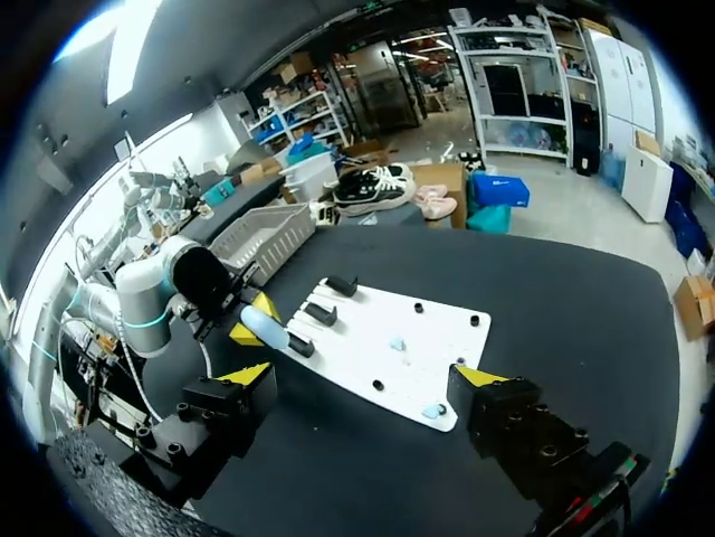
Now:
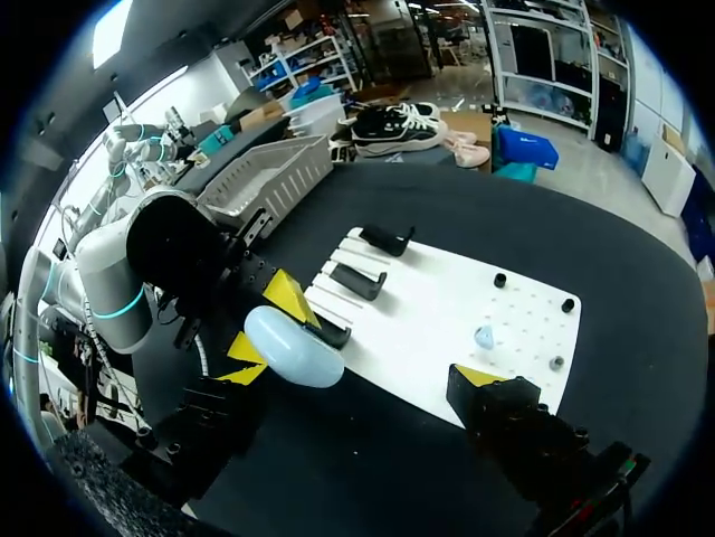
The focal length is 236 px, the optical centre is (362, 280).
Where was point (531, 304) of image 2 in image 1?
[442, 322]
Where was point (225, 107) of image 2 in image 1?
[226, 158]
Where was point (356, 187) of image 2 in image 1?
[330, 246]
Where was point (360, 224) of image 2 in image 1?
[327, 275]
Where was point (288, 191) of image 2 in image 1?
[279, 250]
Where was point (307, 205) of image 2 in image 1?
[293, 261]
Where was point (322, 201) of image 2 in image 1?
[304, 258]
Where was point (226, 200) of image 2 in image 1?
[230, 252]
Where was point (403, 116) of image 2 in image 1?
[376, 179]
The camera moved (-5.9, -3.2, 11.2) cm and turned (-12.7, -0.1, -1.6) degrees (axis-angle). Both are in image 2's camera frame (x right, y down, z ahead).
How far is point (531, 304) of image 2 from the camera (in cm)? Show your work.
Match in image 1: (442, 322)
Lens distortion: too large to triangulate
Depth ≈ 18.6 cm
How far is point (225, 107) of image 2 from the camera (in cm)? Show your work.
Match in image 1: (226, 158)
Lens distortion: too large to triangulate
Depth ≈ 287.2 cm
